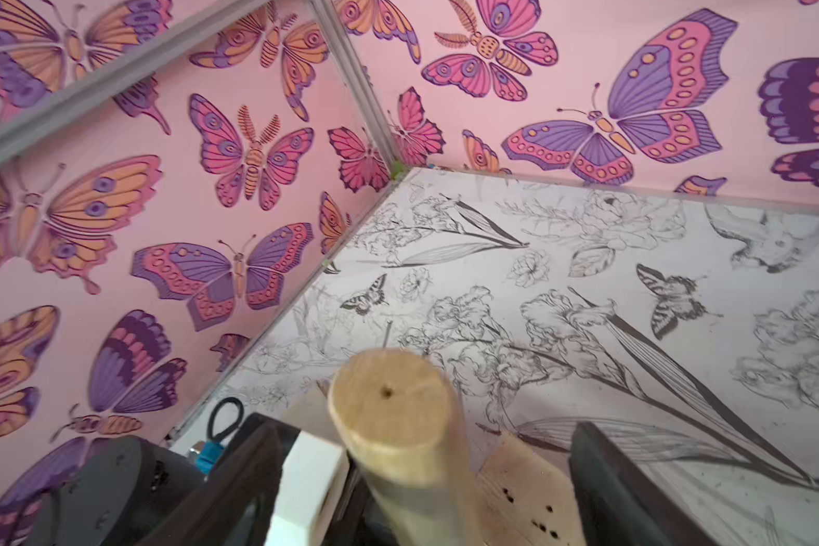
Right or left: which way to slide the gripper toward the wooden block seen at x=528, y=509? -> Looks like right.
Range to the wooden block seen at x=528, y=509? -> That's 289mm.
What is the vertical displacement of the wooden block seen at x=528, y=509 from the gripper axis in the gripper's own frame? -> Looks like 222mm down.
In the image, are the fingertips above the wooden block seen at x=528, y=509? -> Yes.
